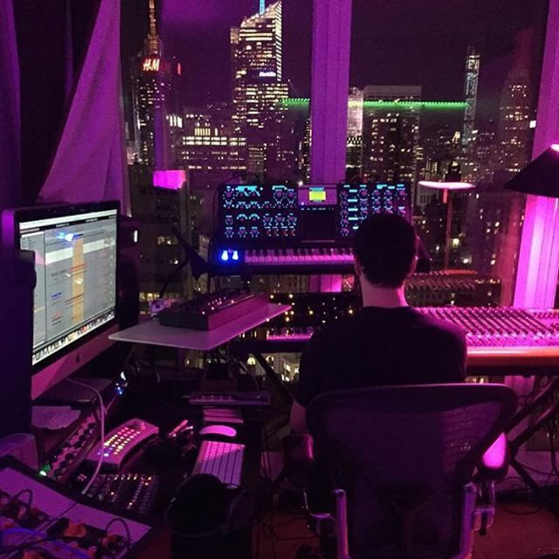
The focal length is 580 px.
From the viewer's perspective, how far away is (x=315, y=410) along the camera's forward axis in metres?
1.34

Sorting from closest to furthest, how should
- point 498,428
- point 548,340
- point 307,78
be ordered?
1. point 498,428
2. point 548,340
3. point 307,78

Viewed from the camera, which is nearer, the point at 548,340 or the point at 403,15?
the point at 548,340

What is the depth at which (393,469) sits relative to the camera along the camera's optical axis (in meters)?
1.46

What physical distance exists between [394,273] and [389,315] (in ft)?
0.44

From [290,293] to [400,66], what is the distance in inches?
53.1

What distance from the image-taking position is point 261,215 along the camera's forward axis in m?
2.48

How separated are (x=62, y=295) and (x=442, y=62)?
233 cm

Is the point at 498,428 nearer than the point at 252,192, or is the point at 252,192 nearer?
the point at 498,428

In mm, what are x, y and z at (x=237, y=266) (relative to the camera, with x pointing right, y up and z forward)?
(-172, 51, 2344)

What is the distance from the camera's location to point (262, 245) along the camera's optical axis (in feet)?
8.02

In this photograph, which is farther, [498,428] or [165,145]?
[165,145]

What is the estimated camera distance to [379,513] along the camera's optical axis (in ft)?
5.05

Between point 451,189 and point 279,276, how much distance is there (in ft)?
3.22

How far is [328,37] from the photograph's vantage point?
281 centimetres

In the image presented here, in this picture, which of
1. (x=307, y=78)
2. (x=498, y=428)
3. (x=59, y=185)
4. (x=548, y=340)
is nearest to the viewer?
(x=498, y=428)

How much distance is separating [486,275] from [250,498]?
227cm

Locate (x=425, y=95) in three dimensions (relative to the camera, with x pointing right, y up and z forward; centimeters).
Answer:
(75, 94, 297)

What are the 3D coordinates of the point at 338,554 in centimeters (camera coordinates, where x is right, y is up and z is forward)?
(16, -76, 161)

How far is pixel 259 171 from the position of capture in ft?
9.23

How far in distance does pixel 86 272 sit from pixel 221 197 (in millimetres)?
943

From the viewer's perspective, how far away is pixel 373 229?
1.62 metres

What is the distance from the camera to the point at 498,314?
8.61 feet
